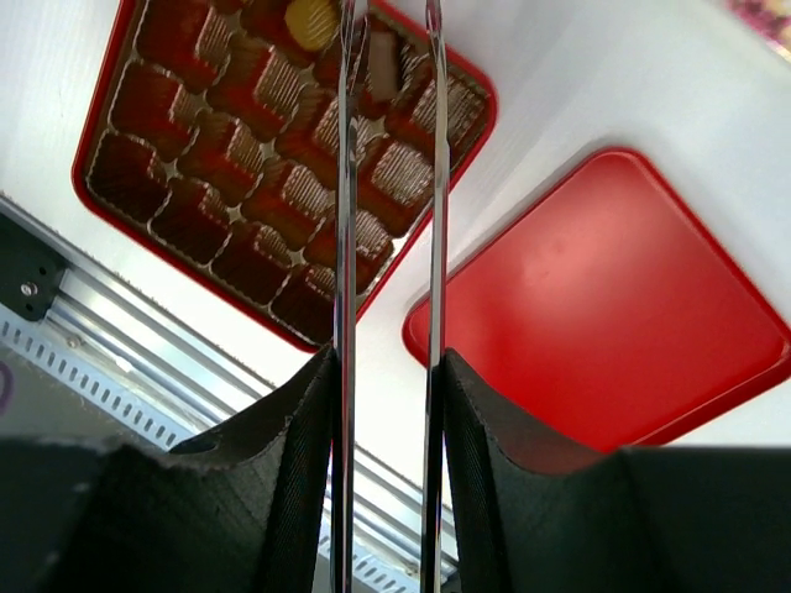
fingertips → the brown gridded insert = 19 centimeters
